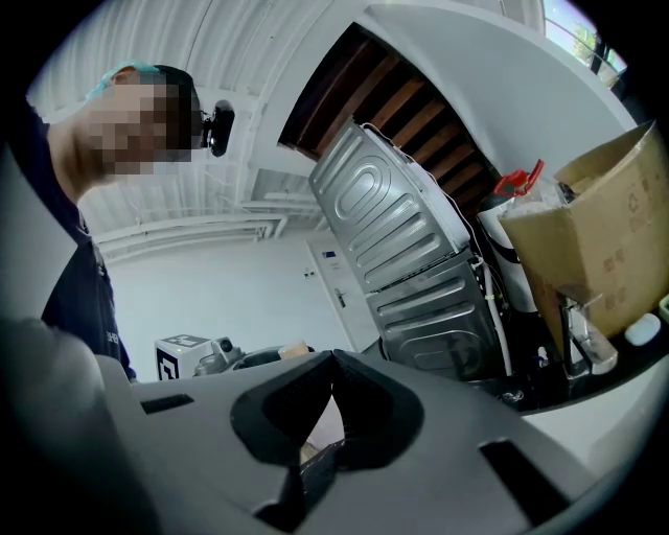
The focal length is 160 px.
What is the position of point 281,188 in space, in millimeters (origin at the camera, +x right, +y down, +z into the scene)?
(-712, -1042, 1890)

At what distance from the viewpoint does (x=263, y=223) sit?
1.94 metres

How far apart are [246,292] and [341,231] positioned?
1.57 meters

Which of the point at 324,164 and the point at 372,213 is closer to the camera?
the point at 372,213

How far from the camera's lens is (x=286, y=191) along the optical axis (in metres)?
1.72

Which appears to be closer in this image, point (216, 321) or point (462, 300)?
point (462, 300)

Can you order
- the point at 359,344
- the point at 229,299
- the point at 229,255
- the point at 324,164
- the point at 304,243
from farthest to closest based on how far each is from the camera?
the point at 304,243
the point at 359,344
the point at 229,255
the point at 229,299
the point at 324,164

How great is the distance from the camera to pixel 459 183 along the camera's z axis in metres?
1.39

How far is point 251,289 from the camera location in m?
1.82

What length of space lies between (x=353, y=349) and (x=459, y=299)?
207.0 cm

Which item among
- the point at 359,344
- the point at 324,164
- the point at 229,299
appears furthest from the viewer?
the point at 359,344

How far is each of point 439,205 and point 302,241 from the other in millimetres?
2259

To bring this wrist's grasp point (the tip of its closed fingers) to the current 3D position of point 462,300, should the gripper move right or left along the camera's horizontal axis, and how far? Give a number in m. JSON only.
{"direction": "right", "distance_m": 0.459}

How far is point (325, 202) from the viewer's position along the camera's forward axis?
0.86 meters

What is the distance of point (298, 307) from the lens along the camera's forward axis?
6.753 feet

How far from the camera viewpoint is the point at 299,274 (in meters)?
2.27

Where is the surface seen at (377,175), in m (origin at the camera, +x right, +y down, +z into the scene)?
(0.181, -0.401, 0.612)

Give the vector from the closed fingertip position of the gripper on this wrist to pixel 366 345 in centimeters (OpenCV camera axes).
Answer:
(49.5, 119.3, 224.3)

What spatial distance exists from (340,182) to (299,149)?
3.066ft

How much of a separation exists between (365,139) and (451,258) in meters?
0.64

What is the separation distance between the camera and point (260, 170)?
151.2 centimetres

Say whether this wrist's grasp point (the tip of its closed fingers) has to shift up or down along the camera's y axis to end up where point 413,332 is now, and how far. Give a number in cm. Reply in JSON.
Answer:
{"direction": "down", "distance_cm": 23.6}

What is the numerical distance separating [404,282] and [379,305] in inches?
6.98

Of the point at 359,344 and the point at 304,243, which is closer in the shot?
the point at 359,344

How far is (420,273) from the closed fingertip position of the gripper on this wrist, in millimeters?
572

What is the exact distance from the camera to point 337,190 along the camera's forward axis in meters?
0.79

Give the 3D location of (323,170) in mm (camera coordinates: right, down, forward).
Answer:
(-71, -562, 829)
